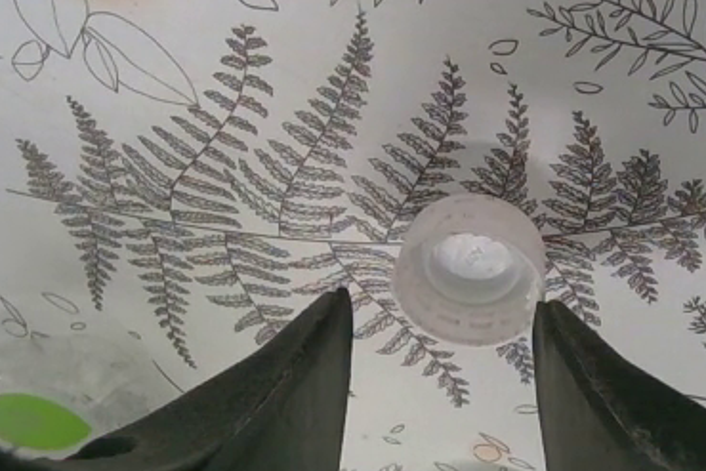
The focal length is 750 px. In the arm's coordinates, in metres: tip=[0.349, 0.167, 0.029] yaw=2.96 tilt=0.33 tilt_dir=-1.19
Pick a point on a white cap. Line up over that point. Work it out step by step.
White cap: pixel (470, 266)
Going straight down, the gripper lands at: (441, 309)
Error right in the picture ≈ 0.005 m
Error up in the picture ≈ 0.006 m
Picture right, in the arm's axes = (cos(yaw), sin(yaw)) = (cos(2.96), sin(2.96)) = (-0.984, 0.181)
Picture up, in the arm's axes = (-sin(yaw), cos(yaw)) = (-0.181, -0.984)
Move = error right · picture right + error up · picture up = 0.005 · (-0.984, 0.181) + 0.006 · (-0.181, -0.984) = (-0.006, -0.005) m
Goal = tip + move = (0.349, 0.167) + (-0.006, -0.005) = (0.343, 0.162) m
Distance to move = √((-0.006)² + (-0.005)²) = 0.008 m
Already lined up (within 0.02 m)? 0.008 < 0.02, so yes
